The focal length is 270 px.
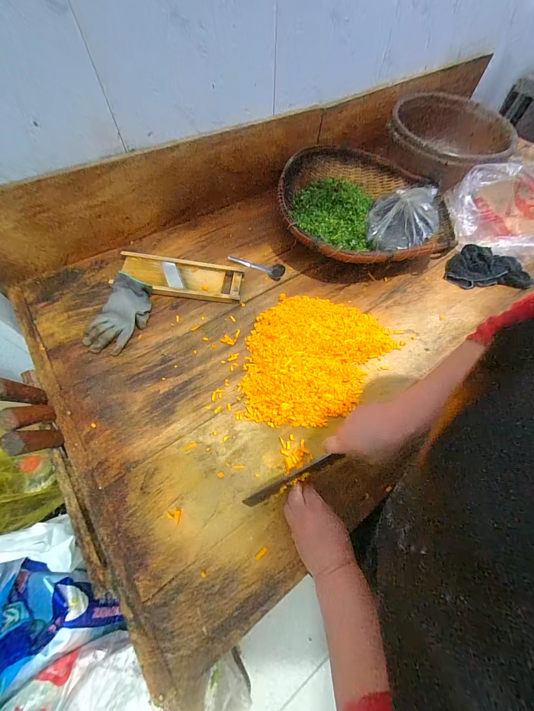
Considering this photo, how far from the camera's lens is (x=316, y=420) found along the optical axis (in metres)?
0.495

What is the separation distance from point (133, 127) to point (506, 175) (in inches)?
43.35

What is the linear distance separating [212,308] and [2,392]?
15.56 inches

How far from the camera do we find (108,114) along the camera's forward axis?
0.529m

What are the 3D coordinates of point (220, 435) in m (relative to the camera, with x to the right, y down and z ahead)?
(-0.084, 0.145, 0.482)

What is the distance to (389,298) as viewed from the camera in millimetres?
683

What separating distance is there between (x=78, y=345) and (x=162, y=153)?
46.0 centimetres

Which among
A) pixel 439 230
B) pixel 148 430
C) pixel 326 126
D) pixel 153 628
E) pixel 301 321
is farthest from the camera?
pixel 326 126

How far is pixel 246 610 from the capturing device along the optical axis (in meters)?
0.360

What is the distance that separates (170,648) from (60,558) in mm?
326

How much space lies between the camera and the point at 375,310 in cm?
66.0

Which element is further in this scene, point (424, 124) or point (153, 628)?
point (424, 124)

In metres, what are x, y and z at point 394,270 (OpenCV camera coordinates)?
(0.366, -0.243, 0.760)

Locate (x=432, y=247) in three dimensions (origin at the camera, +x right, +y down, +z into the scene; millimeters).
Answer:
(412, -268, 662)

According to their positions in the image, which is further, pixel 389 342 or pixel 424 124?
pixel 424 124

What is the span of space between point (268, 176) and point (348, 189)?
258mm

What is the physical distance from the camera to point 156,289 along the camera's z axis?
0.630 m

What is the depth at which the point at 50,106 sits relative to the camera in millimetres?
470

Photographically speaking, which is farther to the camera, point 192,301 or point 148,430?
point 192,301

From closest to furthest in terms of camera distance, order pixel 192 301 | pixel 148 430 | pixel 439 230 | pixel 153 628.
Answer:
pixel 153 628, pixel 148 430, pixel 192 301, pixel 439 230

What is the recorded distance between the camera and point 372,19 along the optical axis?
0.793m

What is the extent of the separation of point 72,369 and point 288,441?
44.1 centimetres

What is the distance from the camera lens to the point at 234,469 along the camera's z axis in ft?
1.473
